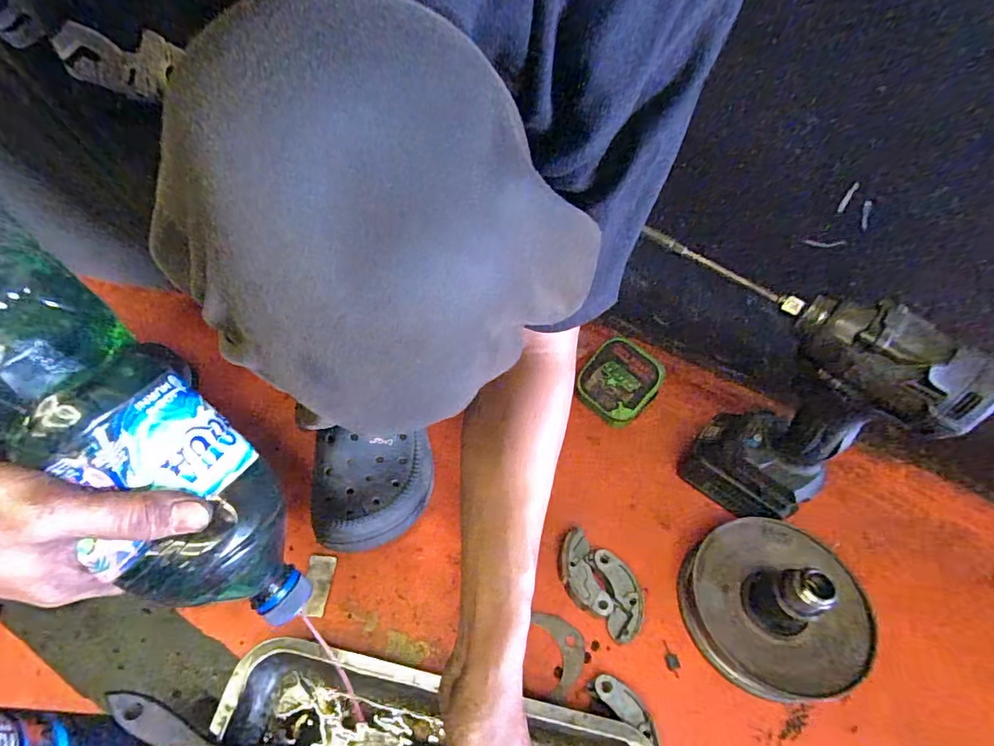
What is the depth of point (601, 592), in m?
0.479
